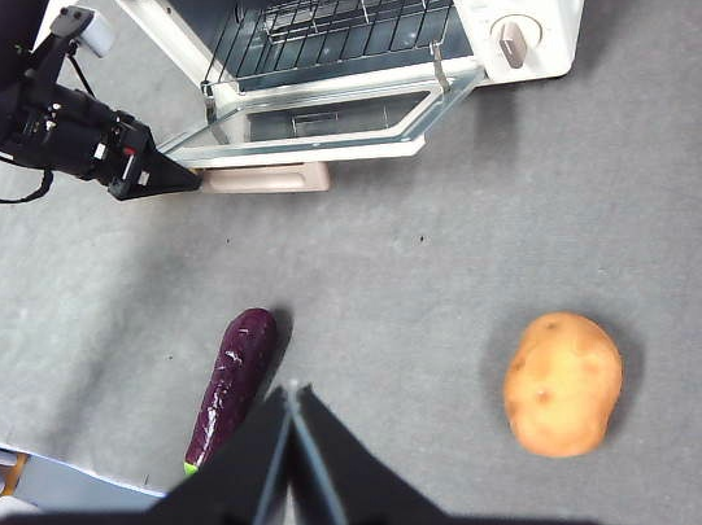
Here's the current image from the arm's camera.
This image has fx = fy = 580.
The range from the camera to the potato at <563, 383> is 0.348 m.
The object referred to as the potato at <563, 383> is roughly 0.091 m long.
